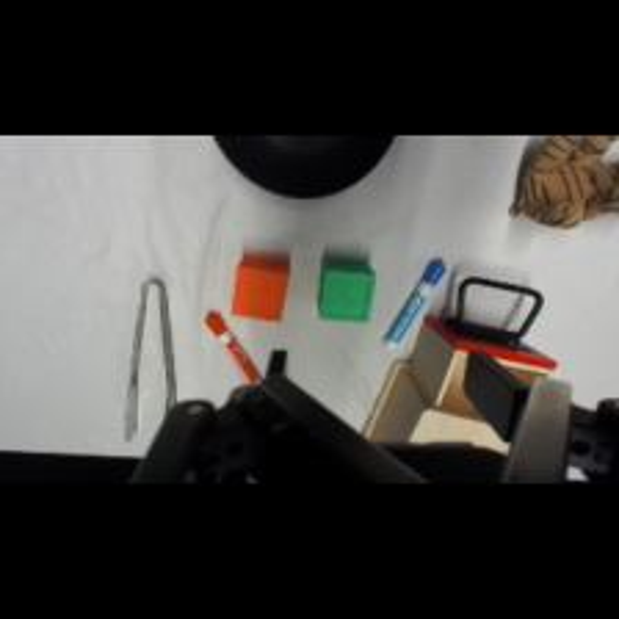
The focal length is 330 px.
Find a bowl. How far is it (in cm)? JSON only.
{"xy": [305, 158], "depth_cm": 34.9}
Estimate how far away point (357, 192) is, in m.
0.374
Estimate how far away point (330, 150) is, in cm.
34.8
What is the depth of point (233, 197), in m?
0.370
